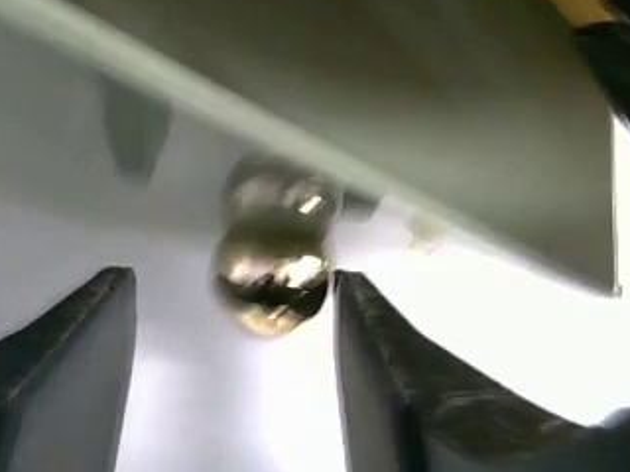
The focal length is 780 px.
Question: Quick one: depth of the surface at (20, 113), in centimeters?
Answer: Maybe 16.7 centimeters.

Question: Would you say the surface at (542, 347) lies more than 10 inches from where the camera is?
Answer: yes

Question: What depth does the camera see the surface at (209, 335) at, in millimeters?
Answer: Around 215 millimeters.

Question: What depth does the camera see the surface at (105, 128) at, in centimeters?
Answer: 18.7 centimeters, roughly.

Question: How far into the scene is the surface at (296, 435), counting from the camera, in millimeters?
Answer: That's 246 millimeters.

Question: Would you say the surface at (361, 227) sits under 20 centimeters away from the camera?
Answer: no

